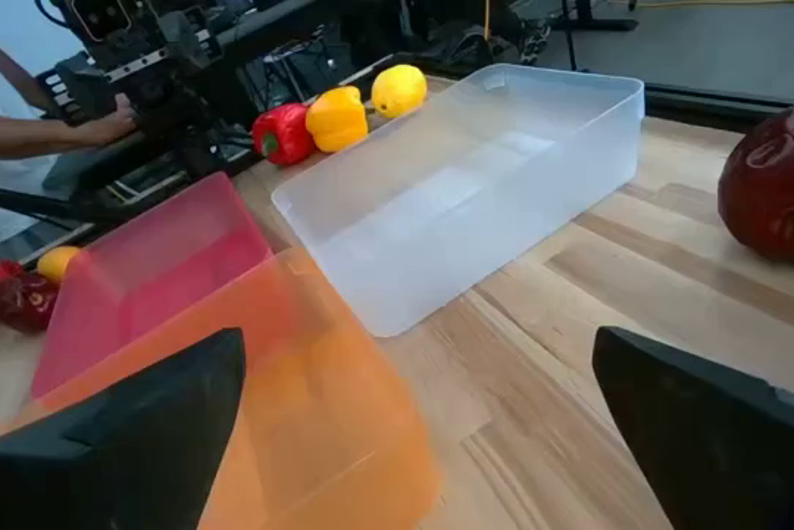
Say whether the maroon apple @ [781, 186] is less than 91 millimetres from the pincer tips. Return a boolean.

false

